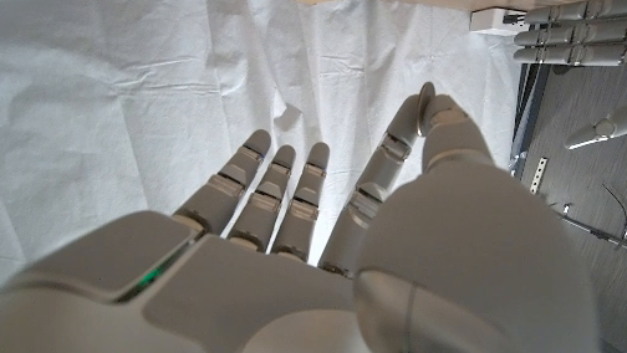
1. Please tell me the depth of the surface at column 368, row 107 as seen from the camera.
Around 0.719 m.
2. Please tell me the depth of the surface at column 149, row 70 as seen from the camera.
Around 0.538 m.
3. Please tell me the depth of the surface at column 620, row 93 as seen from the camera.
Around 1.348 m.
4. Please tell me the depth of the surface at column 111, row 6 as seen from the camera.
Around 0.504 m.
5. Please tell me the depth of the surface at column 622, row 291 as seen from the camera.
Around 1.400 m.
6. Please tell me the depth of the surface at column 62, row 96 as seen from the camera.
Around 0.511 m.
